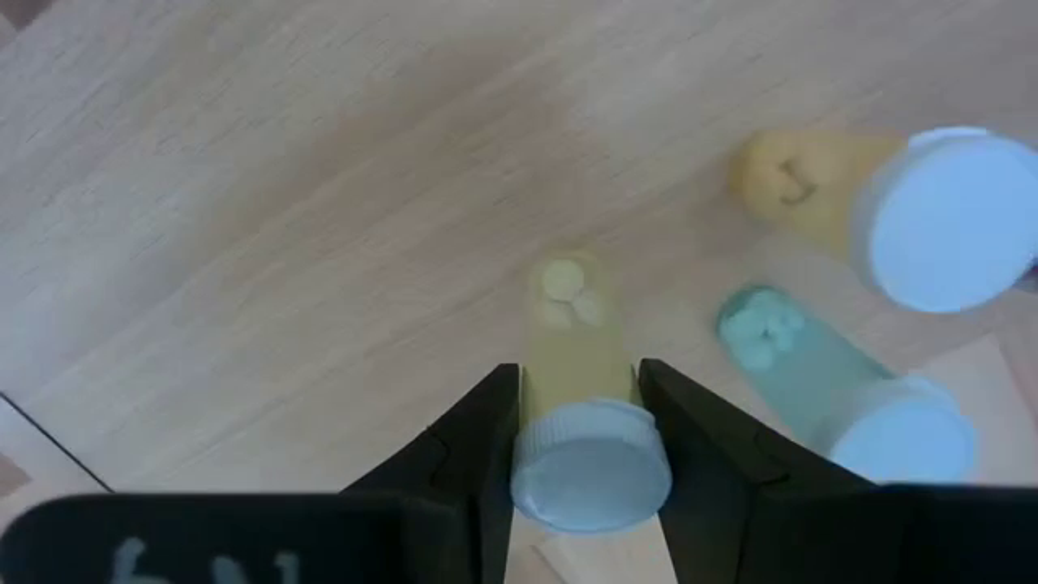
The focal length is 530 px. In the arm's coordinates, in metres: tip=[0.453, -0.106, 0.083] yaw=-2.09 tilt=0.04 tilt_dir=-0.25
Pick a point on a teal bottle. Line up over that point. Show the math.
Teal bottle: at (811, 377)
Spot straight below the gripper: (578, 381)
Offset right in the picture ≈ 0.051 m
Offset up in the picture ≈ -0.001 m
Picture right, in the arm's axes = (cos(yaw), sin(yaw)) = (cos(-2.09), sin(-2.09)) = (-0.496, -0.868)
Picture up, in the arm's axes = (-sin(yaw), cos(yaw)) = (0.868, -0.496)
Move = offset right × picture right + offset up × picture up = 0.051 × (-0.496, -0.868) + (-0.001) × (0.868, -0.496) = (-0.026, -0.044) m
Target = tip + move = (0.453, -0.106) + (-0.026, -0.044) = (0.427, -0.150) m
Distance to move = √((-0.026)² + (-0.044)²) = 0.051 m
Lined up to begin with (within 0.02 m)? 0.051 ≥ 0.02, so no
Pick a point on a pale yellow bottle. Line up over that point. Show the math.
Pale yellow bottle: at (583, 390)
Spot straight below the gripper: (578, 381)
Offset right in the picture ≈ -0.001 m
Offset up in the picture ≈ 0.008 m
Picture right, in the arm's axes = (cos(yaw), sin(yaw)) = (cos(-2.09), sin(-2.09)) = (-0.496, -0.868)
Picture up, in the arm's axes = (-sin(yaw), cos(yaw)) = (0.868, -0.496)
Move = offset right × picture right + offset up × picture up = -0.001 × (-0.496, -0.868) + 0.008 × (0.868, -0.496) = (0.007, -0.003) m
Target = tip + move = (0.453, -0.106) + (0.007, -0.003) = (0.460, -0.109) m
Distance to move = √(0.007² + (-0.003)²) = 0.008 m
Lined up to begin with (within 0.02 m)? 0.008 < 0.02, so yes
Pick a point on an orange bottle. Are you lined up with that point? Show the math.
Orange bottle: at (876, 200)
Spot straight below the gripper: (578, 381)
Offset right in the picture ≈ 0.043 m
Offset up in the picture ≈ 0.040 m
Picture right, in the arm's axes = (cos(yaw), sin(yaw)) = (cos(-2.09), sin(-2.09)) = (-0.496, -0.868)
Picture up, in the arm's axes = (-sin(yaw), cos(yaw)) = (0.868, -0.496)
Move = offset right × picture right + offset up × picture up = 0.043 × (-0.496, -0.868) + 0.040 × (0.868, -0.496) = (0.013, -0.057) m
Target = tip + move = (0.453, -0.106) + (0.013, -0.057) = (0.466, -0.163) m
Distance to move = √(0.013² + (-0.057)²) = 0.058 m
Lined up (within 0.02 m)? 0.058 ≥ 0.02, so no
